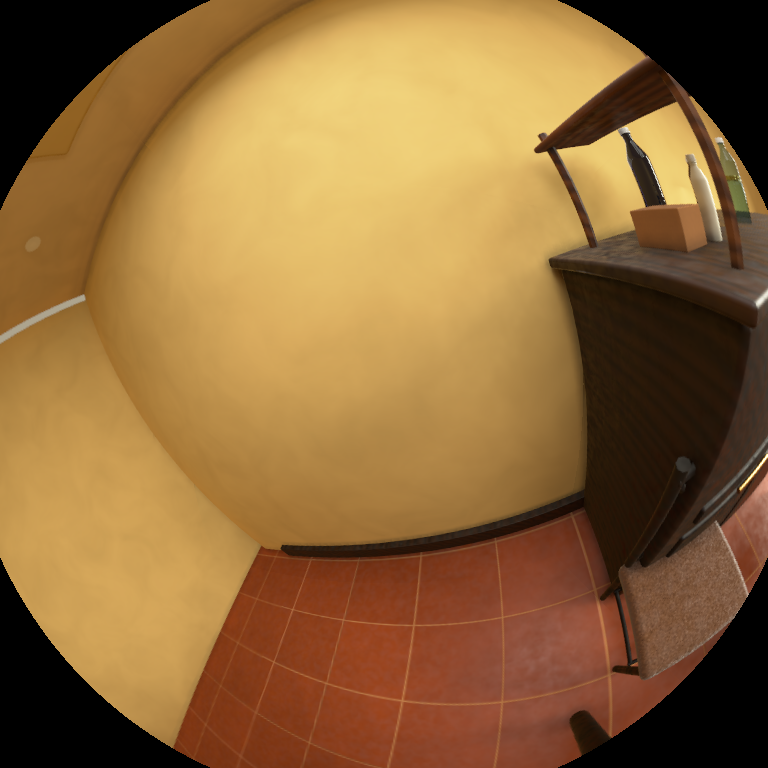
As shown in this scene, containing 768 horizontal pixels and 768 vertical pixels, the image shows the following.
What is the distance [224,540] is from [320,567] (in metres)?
1.009

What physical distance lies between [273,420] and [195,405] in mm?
566

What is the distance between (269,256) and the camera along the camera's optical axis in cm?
74.7

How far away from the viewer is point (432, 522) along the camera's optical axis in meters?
1.273

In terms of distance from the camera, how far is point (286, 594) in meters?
1.408

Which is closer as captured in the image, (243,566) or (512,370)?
(512,370)

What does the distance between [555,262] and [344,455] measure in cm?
110.5

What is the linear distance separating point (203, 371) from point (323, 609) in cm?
167.4

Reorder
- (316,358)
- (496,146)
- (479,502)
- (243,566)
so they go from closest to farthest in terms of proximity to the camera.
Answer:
(496,146)
(316,358)
(479,502)
(243,566)

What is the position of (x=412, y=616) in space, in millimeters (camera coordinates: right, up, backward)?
(159, -1295, -989)

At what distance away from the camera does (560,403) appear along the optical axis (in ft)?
2.719

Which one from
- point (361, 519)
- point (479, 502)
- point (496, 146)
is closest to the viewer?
point (496, 146)

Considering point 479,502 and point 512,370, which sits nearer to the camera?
point 512,370

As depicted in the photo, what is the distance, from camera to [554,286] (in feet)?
2.128

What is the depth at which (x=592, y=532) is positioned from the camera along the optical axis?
2.830ft

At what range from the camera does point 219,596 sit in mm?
1346

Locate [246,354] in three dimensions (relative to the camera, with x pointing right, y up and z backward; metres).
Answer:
(-0.572, 0.123, -0.946)

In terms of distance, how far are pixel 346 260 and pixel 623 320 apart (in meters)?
0.782

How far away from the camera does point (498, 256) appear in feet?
2.123

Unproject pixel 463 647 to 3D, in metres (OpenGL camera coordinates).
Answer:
(0.386, -1.281, -0.709)

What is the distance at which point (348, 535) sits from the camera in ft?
4.873

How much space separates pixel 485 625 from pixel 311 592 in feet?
4.083
